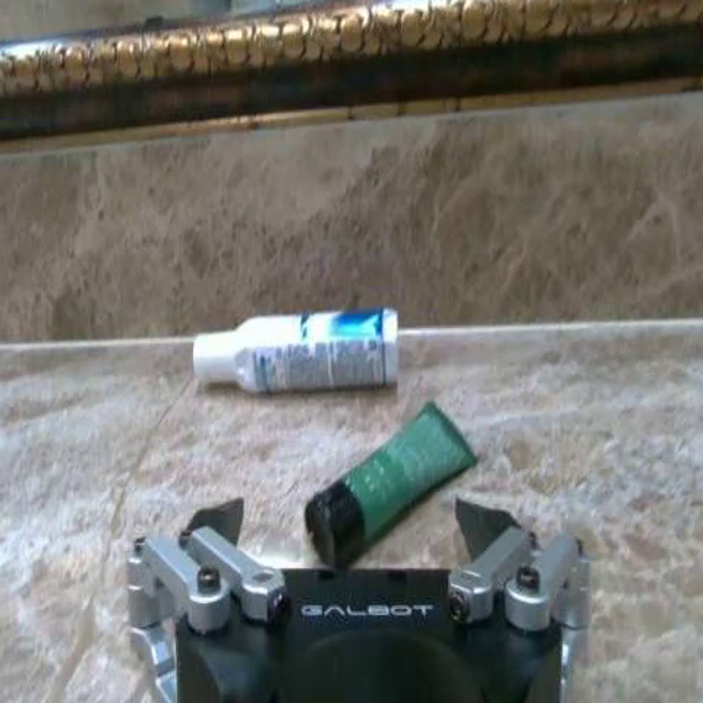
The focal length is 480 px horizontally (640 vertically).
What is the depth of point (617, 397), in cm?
29.5
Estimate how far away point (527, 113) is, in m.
0.33
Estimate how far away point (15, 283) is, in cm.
40.9
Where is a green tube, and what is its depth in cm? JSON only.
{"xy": [390, 478], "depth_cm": 22.6}
